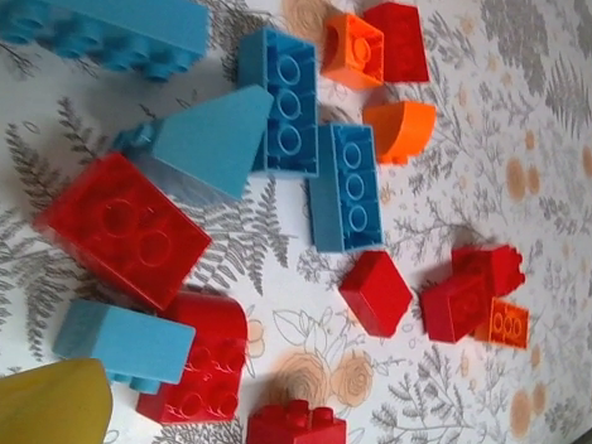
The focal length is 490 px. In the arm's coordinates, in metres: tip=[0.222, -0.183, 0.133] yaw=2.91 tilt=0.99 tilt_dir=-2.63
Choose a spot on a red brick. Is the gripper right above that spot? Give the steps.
Red brick: at (123, 228)
Spot straight below the gripper: (138, 338)
Gap right in the picture ≈ -0.002 m
Gap up in the picture ≈ 0.034 m
Picture right, in the arm's axes = (cos(yaw), sin(yaw)) = (cos(2.91), sin(2.91)) = (-0.973, 0.230)
Picture up, in the arm's axes = (-sin(yaw), cos(yaw)) = (-0.230, -0.973)
Move = gap right × picture right + gap up × picture up = -0.002 × (-0.973, 0.230) + 0.034 × (-0.230, -0.973) = (-0.006, -0.034) m
New position = tip + move = (0.222, -0.183) + (-0.006, -0.034) = (0.216, -0.217) m
Length of the move = √((-0.006)² + (-0.034)²) = 0.035 m
Lined up (within 0.02 m)? 0.035 ≥ 0.02, so no
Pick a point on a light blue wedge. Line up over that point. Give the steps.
Light blue wedge: at (207, 140)
Spot straight below the gripper: (138, 338)
Gap right in the picture ≈ 0.022 m
Gap up in the picture ≈ 0.067 m
Picture right, in the arm's axes = (cos(yaw), sin(yaw)) = (cos(2.91), sin(2.91)) = (-0.973, 0.230)
Picture up, in the arm's axes = (-sin(yaw), cos(yaw)) = (-0.230, -0.973)
Move = gap right × picture right + gap up × picture up = 0.022 × (-0.973, 0.230) + 0.067 × (-0.230, -0.973) = (-0.037, -0.060) m
New position = tip + move = (0.222, -0.183) + (-0.037, -0.060) = (0.185, -0.243) m
Length of the move = √((-0.037)² + (-0.060)²) = 0.070 m
Lined up before the move (within 0.02 m)? 0.070 ≥ 0.02, so no
